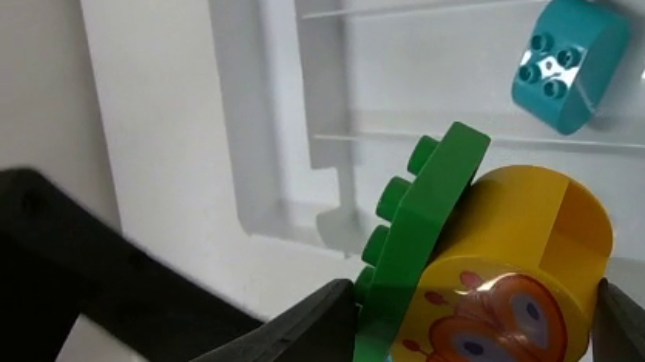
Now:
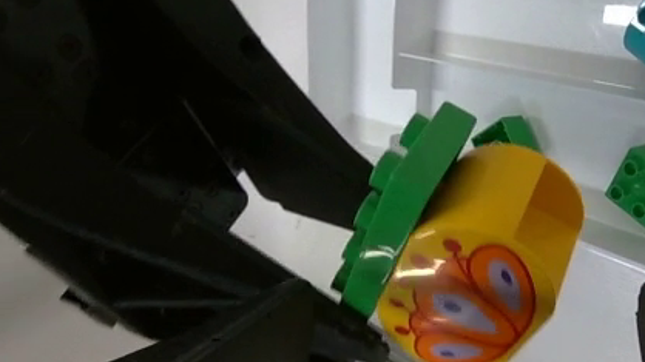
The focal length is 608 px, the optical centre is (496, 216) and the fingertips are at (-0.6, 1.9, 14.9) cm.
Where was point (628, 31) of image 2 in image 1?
[514, 89]
